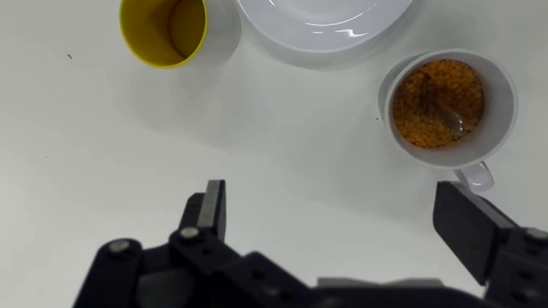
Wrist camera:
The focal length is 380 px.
- Estimate the distance that separates the mug at x=502, y=104 and pixel x=236, y=214. [m] Number only.
= 0.280
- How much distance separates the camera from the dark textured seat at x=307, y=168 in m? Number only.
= Not in view
- Along the viewing direction, how far away is pixel x=217, y=125 in m? Number only.
= 0.425
